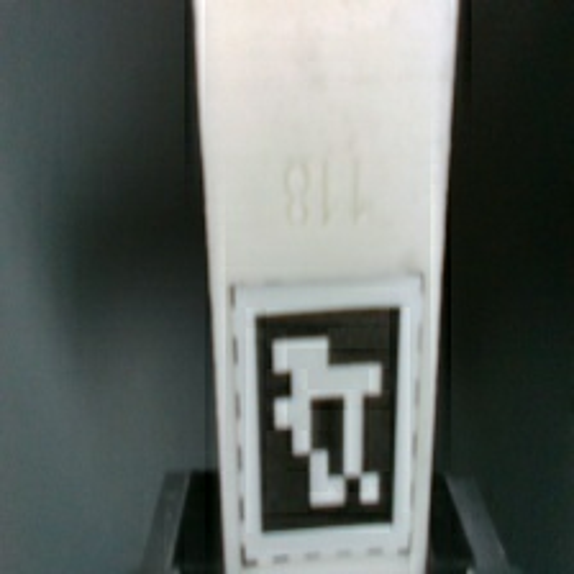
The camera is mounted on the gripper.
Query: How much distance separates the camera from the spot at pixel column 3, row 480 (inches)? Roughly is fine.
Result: 4 inches.
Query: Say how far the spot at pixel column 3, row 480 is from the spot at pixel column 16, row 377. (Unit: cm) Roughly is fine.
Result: 2 centimeters.
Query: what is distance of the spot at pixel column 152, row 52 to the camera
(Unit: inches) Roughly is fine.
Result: 4 inches.
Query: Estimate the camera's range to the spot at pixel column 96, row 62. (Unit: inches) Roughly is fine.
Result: 4 inches.
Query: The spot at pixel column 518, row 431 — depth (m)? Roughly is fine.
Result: 0.11 meters.
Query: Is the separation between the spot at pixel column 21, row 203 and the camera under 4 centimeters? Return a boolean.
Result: False
